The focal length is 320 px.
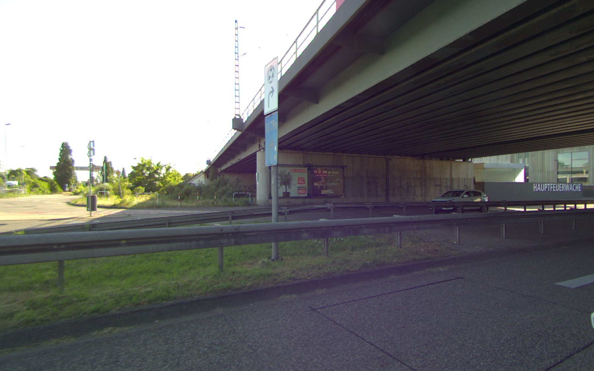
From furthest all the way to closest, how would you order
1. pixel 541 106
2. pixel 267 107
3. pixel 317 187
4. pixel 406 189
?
pixel 406 189, pixel 317 187, pixel 541 106, pixel 267 107

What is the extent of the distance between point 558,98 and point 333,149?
19.4 meters

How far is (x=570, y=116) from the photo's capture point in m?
17.1

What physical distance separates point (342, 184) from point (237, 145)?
14.3 m

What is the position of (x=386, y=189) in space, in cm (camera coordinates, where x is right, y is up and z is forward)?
(925, -44, 3372)

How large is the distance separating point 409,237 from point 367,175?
973 inches

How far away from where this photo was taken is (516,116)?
56.8 feet

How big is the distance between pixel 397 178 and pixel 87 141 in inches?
1108

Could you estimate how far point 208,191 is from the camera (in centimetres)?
3052

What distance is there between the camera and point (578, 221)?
511 inches

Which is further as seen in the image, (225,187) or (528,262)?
(225,187)

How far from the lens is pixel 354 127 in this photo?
19.9 metres

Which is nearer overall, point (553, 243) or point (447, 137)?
point (553, 243)

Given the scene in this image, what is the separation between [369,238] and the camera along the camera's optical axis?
821 centimetres

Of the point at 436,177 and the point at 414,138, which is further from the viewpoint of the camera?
the point at 436,177

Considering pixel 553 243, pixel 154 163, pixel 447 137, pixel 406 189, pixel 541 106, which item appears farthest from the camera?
pixel 154 163

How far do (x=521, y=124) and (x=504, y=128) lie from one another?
3.63 feet

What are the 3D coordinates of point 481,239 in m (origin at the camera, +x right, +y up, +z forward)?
(4.80, -1.34, 8.51)

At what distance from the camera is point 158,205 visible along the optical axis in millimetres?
24316

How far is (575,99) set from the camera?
1386 cm

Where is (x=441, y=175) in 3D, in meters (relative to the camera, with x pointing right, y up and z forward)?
(16.61, 1.13, 37.63)

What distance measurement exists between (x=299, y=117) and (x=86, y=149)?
11375mm

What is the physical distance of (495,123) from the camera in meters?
18.9
